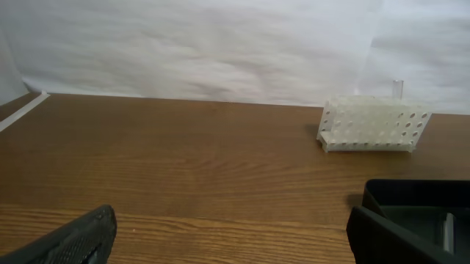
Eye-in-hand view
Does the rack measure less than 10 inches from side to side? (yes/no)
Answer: yes
